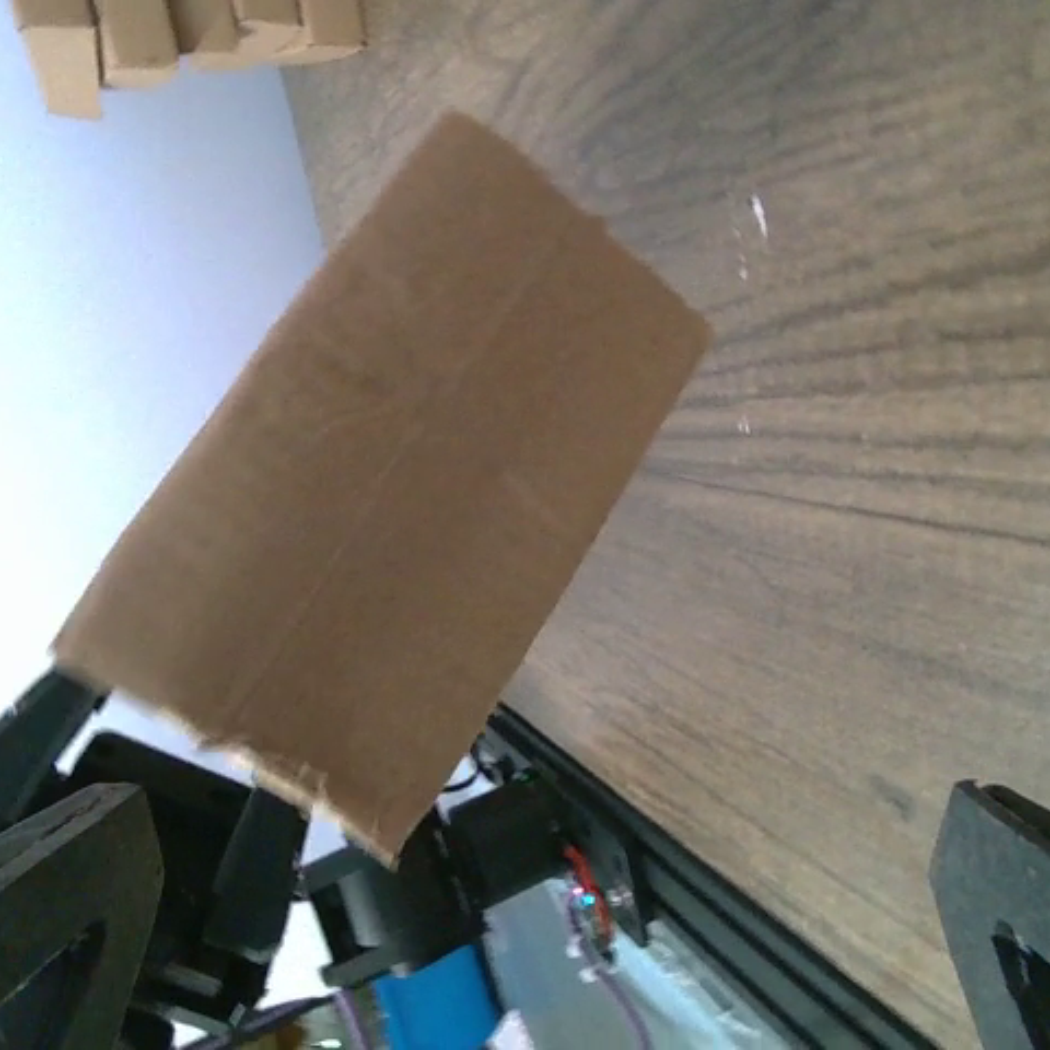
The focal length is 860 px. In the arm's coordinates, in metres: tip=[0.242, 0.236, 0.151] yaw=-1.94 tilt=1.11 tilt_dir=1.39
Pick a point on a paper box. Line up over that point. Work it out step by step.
Paper box: at (331, 589)
Where the gripper would land: right of the picture
Offset right in the picture ≈ -0.035 m
Offset up in the picture ≈ 0.015 m
Picture right, in the arm's axes = (cos(yaw), sin(yaw)) = (cos(-1.94), sin(-1.94)) = (-0.361, -0.933)
Picture up, in the arm's axes = (-sin(yaw), cos(yaw)) = (0.933, -0.361)
Move = offset right × picture right + offset up × picture up = -0.035 × (-0.361, -0.933) + 0.015 × (0.933, -0.361) = (0.027, 0.027) m
New position = tip + move = (0.242, 0.236) + (0.027, 0.027) = (0.269, 0.263) m
Distance to move = √(0.027² + 0.027²) = 0.038 m
Lined up before the move (within 0.02 m)? 0.038 ≥ 0.02, so no
